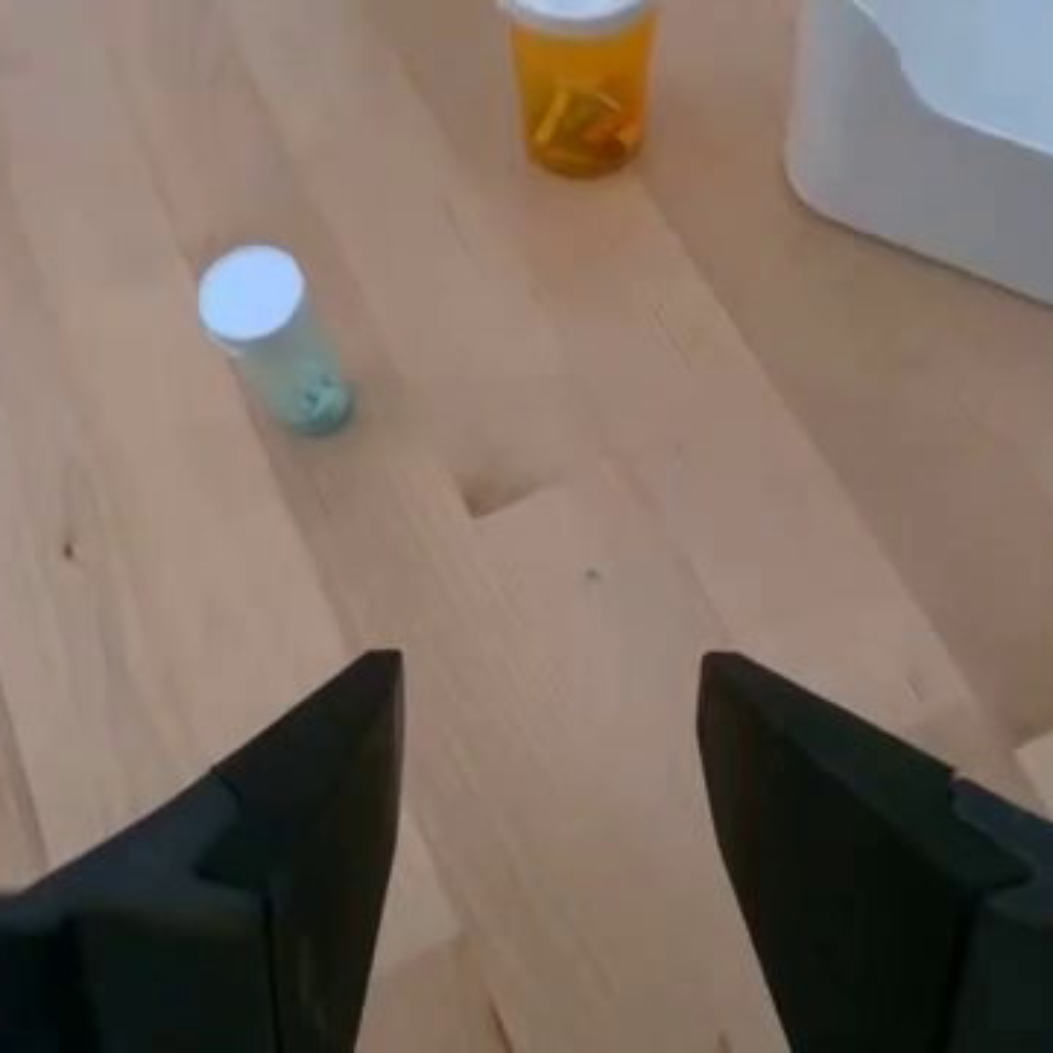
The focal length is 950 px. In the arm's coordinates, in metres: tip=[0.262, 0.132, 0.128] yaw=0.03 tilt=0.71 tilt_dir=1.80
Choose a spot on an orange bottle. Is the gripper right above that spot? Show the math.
Orange bottle: at (568, 115)
Going straight down, the gripper lands at: (609, 783)
Error right in the image ~ -0.002 m
Error up in the image ~ 0.190 m
Image right, in the arm's axes = (cos(yaw), sin(yaw)) = (cos(0.03), sin(0.03)) = (1.000, 0.030)
Image up, in the arm's axes = (-sin(yaw), cos(yaw)) = (-0.030, 1.000)
Move = error right * image right + error up * image up = -0.002 * (1.000, 0.030) + 0.190 * (-0.030, 1.000) = (-0.008, 0.190) m
New position = tip + move = (0.262, 0.132) + (-0.008, 0.190) = (0.254, 0.322) m
Length of the move = sqrt((-0.008)**2 + 0.190**2) = 0.190 m
Lined up (within 0.02 m)? 0.190 >= 0.02, so no
